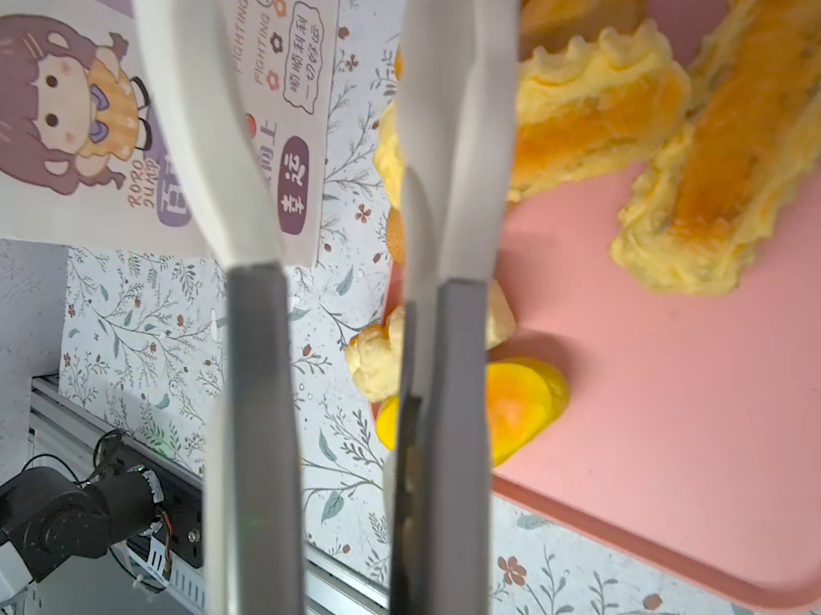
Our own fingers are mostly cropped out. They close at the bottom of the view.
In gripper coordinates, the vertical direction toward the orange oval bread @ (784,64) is up.
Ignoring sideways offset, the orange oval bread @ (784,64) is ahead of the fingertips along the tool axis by 17.0 cm.
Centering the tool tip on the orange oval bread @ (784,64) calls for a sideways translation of 18.9 cm right.
